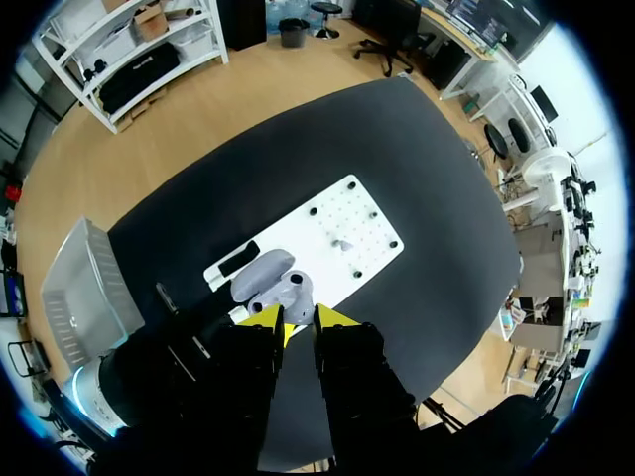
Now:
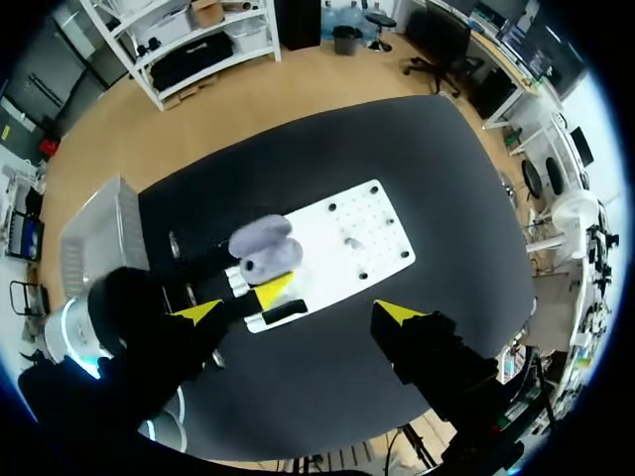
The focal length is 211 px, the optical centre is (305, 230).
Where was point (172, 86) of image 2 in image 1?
[122, 107]
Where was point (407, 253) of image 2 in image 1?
[395, 243]
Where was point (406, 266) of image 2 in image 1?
[395, 255]
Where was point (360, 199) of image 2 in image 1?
[339, 198]
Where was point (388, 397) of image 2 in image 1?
[404, 380]
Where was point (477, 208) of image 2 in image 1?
[453, 185]
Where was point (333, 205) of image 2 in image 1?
[314, 209]
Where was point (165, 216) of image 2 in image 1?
[141, 252]
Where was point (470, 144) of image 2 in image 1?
[437, 122]
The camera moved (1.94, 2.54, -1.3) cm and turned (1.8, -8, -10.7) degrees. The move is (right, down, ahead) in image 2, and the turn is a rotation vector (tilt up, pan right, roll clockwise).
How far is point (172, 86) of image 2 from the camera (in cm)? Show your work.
Same point in image 1: (122, 107)
Lens distortion: too large to triangulate
Estimated depth: about 120.8 cm
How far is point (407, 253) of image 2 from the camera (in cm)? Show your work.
Same point in image 1: (395, 243)
Lens distortion: too large to triangulate
Estimated depth: about 31.8 cm
